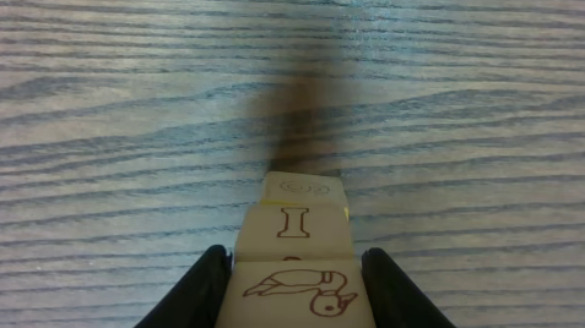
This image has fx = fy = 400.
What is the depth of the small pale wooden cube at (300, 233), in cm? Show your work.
Real size ~ 2.9 cm
Endpoints: (239, 233), (348, 233)
Size in the image = 348 - 239 = 109 px
Distance from the camera = focal length * real size / size in the image = 400 * 2.9 / 109 = 10.6 cm
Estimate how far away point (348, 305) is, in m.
0.08
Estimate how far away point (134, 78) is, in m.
0.15
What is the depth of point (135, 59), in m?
0.15
